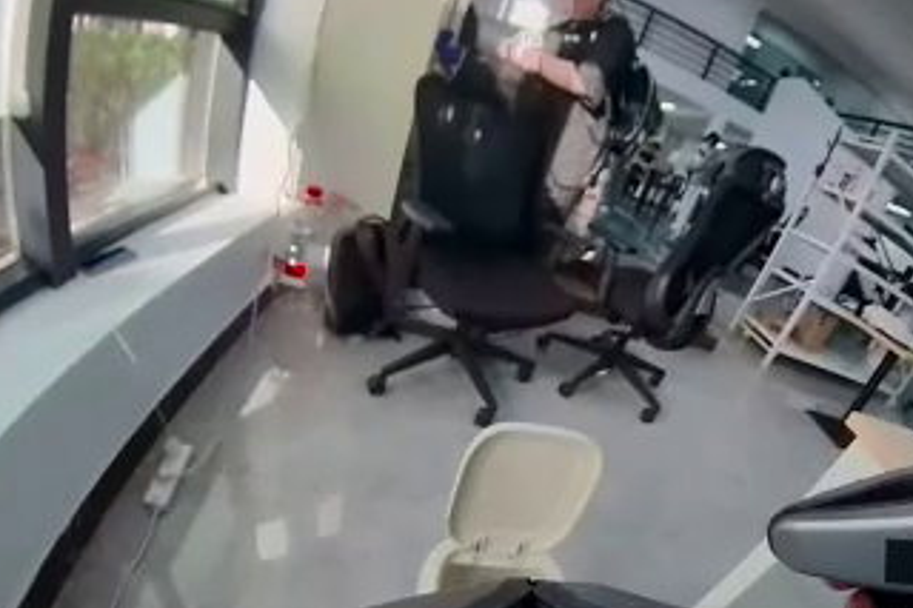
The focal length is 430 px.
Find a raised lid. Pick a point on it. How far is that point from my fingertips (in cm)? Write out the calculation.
Where the fingertips would meet: pixel (552, 565), depth ≈ 11.0 cm
Raised lid: pixel (526, 492), depth ≈ 58.5 cm
Ahead = object depth - fingertip depth = 58.5 - 11.0 = 47.5 cm
Right of the fingertips ≈ -0.3 cm
Down from the fingertips ≈ 12.0 cm
Straight-line distance = sqrt(ahead^2 + right^2 + down^2) = sqrt(47.5^2 + (-0.3)^2 + 12.0^2) = 49.0 cm
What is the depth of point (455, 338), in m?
1.532
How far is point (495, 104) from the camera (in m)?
1.332
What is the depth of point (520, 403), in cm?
161.2
